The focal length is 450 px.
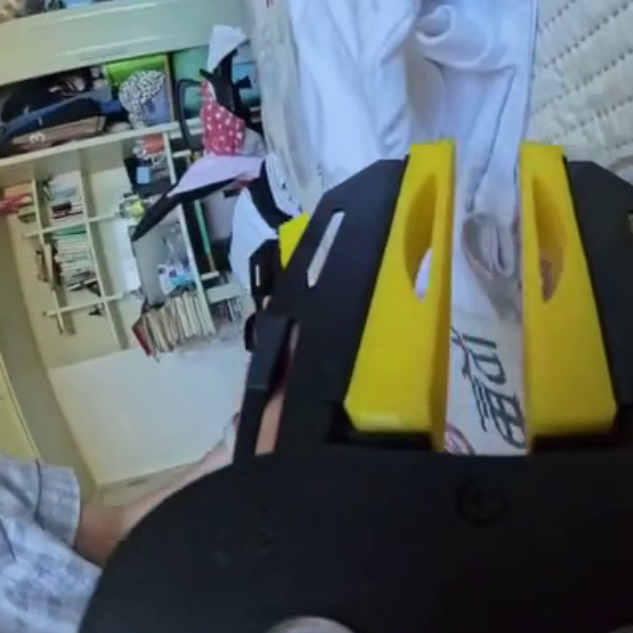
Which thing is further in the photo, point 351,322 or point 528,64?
point 528,64

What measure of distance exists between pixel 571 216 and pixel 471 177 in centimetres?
10.5

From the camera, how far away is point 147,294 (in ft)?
8.854

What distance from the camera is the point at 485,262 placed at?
0.646 feet

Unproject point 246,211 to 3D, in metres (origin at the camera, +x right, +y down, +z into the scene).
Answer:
(-0.140, -0.193, 0.873)

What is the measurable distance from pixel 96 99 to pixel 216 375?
1.708 m

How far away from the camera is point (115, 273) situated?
108.36 inches

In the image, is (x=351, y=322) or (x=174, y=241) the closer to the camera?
(x=351, y=322)

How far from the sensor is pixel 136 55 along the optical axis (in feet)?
6.992

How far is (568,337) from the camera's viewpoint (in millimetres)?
66

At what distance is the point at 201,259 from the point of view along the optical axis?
2.505 m

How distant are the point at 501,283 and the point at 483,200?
0.139ft

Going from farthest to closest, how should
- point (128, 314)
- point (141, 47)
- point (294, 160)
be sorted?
1. point (128, 314)
2. point (141, 47)
3. point (294, 160)

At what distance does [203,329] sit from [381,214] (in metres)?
2.512

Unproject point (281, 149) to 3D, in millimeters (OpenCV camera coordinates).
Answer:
(-70, -277, 751)

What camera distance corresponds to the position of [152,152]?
234.2 cm

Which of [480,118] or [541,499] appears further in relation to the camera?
[480,118]

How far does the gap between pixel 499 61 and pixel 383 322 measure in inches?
4.41

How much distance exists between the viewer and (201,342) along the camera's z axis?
274.6 cm

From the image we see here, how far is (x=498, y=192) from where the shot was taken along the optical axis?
0.166 metres

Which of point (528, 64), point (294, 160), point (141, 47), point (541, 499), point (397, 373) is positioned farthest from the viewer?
point (141, 47)

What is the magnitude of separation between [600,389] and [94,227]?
2.975 m

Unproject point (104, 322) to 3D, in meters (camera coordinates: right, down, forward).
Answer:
(-1.333, 0.113, 2.850)
